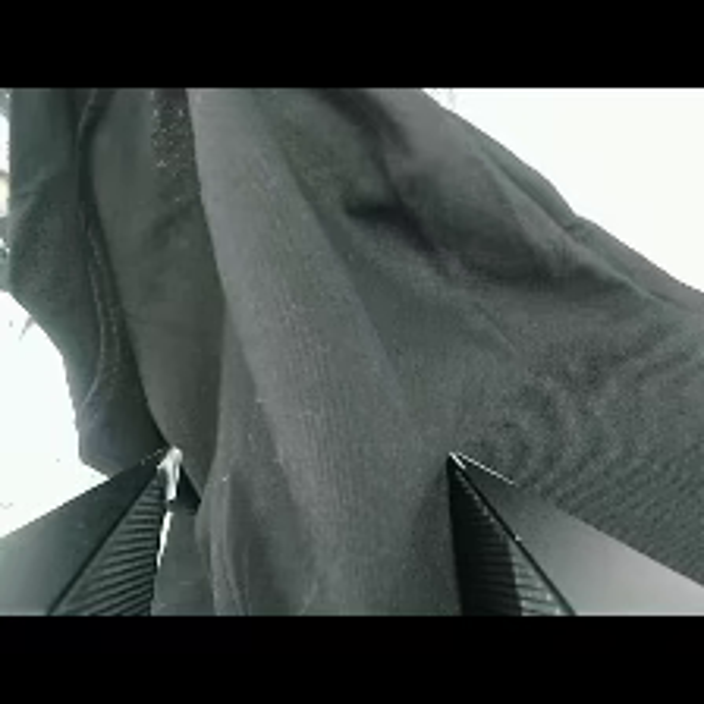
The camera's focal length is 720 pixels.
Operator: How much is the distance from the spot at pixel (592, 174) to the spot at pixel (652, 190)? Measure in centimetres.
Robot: That's roughly 3.6 centimetres.
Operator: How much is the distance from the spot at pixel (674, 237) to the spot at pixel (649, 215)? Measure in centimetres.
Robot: That's roughly 2.2 centimetres.
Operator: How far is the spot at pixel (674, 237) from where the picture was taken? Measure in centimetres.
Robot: Close to 41.8 centimetres.
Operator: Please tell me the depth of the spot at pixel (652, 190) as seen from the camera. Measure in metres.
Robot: Approximately 0.441 metres.
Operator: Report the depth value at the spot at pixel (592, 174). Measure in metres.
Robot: Estimated at 0.452 metres.
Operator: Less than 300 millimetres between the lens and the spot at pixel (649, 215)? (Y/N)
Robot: N
